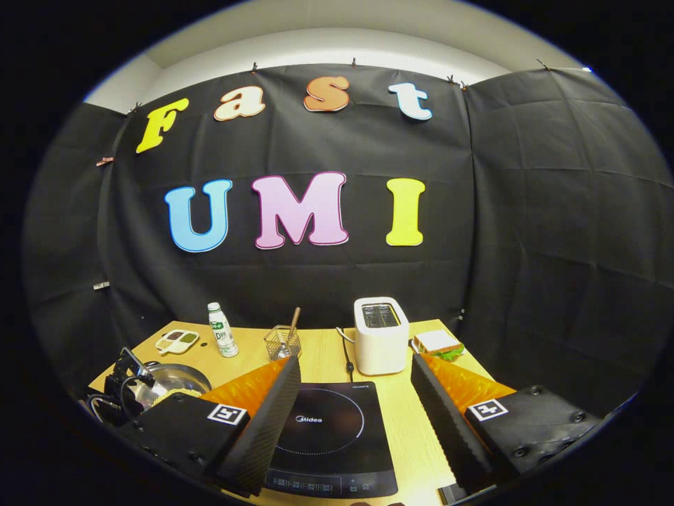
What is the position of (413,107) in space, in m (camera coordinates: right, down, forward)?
(0.371, -0.847, 0.863)

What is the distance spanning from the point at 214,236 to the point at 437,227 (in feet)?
3.156

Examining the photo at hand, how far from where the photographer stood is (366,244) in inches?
35.63

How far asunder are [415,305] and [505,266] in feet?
1.536

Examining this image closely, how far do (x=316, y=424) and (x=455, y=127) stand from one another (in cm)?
144.8

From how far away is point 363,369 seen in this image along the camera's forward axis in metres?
0.500

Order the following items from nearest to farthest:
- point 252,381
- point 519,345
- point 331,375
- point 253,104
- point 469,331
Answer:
point 252,381 → point 331,375 → point 519,345 → point 253,104 → point 469,331

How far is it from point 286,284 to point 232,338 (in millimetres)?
343

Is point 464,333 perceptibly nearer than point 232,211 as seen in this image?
No

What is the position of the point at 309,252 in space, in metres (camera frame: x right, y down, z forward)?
(-0.107, -0.002, 0.884)

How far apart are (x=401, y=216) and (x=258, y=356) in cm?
81.4

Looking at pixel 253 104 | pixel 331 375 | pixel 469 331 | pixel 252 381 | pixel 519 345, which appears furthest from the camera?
pixel 469 331

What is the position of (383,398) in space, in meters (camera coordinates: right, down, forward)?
(0.101, 0.381, 0.408)

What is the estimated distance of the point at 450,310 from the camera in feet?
3.238

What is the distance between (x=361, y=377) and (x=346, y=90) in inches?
51.29

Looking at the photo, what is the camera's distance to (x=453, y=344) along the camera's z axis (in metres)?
0.507

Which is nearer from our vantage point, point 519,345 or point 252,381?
point 252,381

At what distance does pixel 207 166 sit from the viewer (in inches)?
30.68

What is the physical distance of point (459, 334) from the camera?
1.004 meters

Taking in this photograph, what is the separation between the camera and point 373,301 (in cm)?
66.2

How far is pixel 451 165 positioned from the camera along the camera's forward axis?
921mm

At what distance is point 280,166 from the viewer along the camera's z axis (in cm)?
83.1

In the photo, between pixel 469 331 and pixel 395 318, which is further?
pixel 469 331
